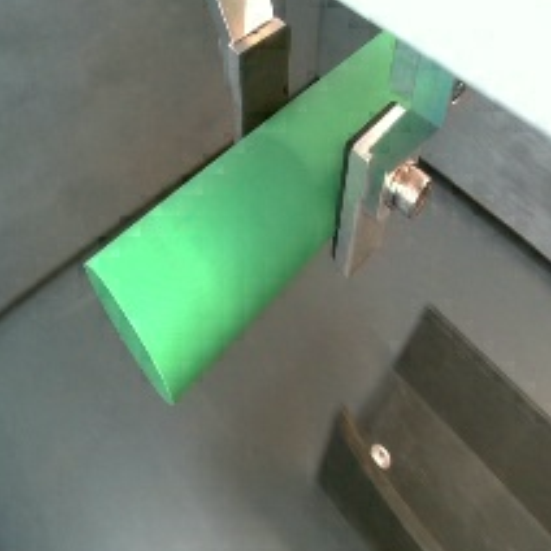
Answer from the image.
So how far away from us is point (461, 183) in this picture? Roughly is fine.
14 in

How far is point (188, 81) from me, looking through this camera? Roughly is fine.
14 in

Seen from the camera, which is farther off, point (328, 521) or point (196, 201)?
Point (328, 521)

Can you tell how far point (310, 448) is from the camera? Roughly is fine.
10 in

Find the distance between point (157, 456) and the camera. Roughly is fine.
10 in

